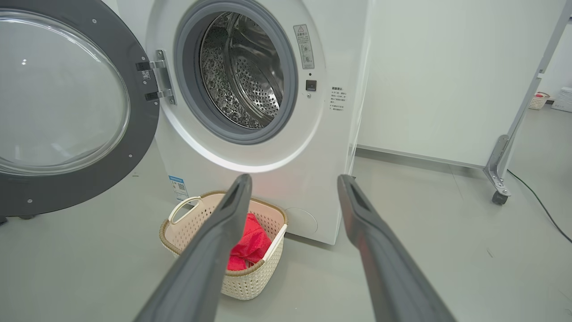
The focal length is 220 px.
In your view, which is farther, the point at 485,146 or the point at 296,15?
the point at 485,146

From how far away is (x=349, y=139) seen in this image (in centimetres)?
47.0

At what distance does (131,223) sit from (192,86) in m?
0.523

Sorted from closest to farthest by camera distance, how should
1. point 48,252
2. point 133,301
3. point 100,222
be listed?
point 133,301 < point 48,252 < point 100,222

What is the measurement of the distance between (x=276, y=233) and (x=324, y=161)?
0.893ft

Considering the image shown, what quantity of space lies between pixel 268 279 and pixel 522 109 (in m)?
1.144

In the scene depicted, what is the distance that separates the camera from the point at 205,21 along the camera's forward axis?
1.636 feet

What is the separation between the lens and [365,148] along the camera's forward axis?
1.130m

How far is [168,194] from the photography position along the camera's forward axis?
890 mm

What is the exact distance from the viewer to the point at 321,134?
1.583 ft

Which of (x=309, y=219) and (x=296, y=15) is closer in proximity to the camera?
(x=296, y=15)

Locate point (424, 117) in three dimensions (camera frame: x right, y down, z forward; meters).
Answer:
(0.615, -0.263, 0.957)

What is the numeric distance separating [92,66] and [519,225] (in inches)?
52.72

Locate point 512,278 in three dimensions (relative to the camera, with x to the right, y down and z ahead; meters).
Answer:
(0.633, 0.286, 0.571)

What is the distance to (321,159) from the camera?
20.19 inches

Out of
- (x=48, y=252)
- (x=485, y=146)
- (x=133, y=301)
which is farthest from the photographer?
(x=485, y=146)

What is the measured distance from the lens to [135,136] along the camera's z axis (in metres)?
0.531

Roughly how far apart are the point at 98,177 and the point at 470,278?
3.227 feet

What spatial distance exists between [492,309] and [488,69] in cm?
83.8

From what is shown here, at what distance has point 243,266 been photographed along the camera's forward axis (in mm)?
521

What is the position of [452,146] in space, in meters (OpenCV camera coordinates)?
(0.749, -0.135, 0.965)

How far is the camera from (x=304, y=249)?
0.669 metres

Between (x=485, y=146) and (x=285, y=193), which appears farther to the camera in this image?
(x=485, y=146)
